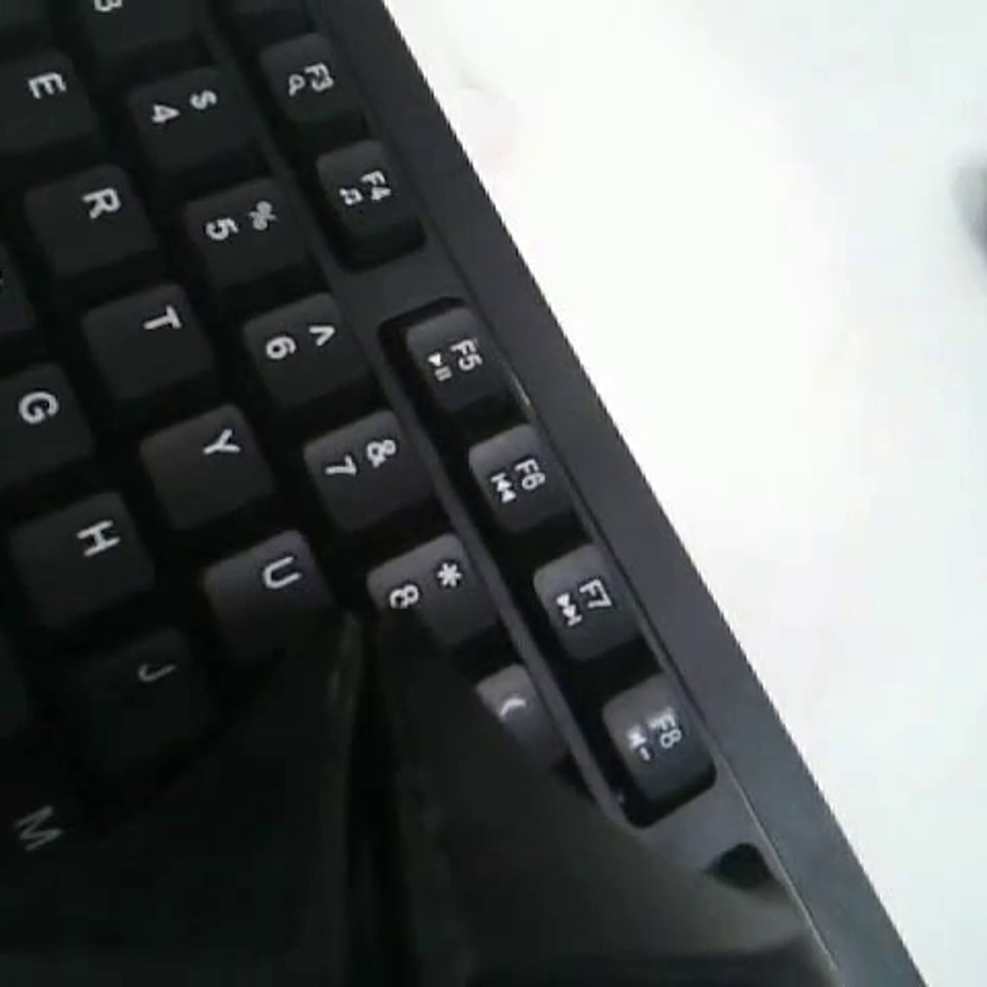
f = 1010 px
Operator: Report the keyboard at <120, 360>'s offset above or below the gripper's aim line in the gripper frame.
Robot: 0.039 m up
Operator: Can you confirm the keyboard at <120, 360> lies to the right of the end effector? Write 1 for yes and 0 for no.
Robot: 0
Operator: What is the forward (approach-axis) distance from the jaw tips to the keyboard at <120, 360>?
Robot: 0.027 m
